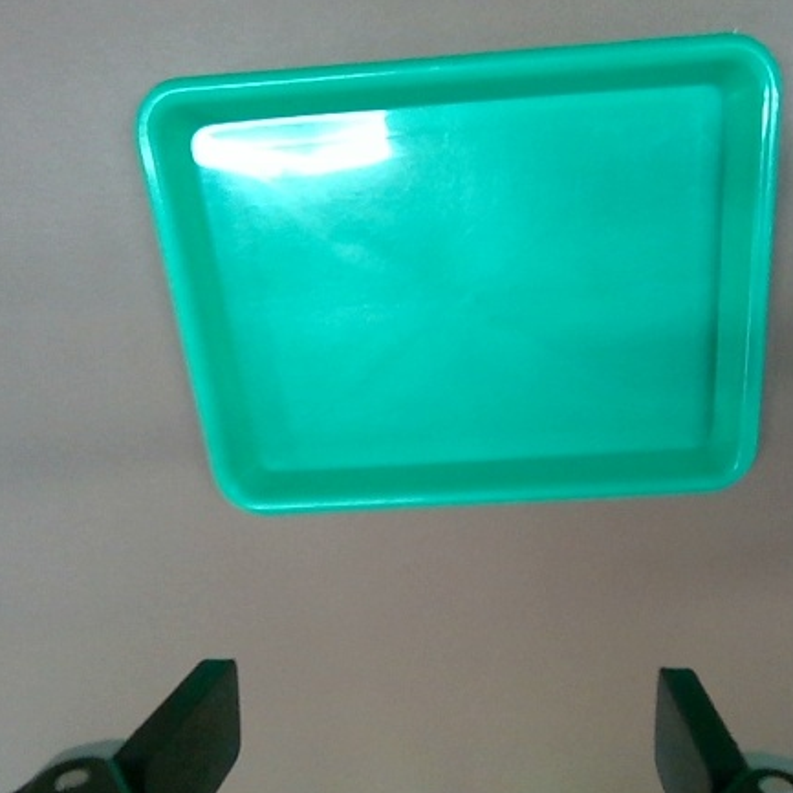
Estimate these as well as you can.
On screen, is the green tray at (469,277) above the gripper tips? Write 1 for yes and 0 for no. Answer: 1
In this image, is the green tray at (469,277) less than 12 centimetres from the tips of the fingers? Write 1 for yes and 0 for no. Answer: 0
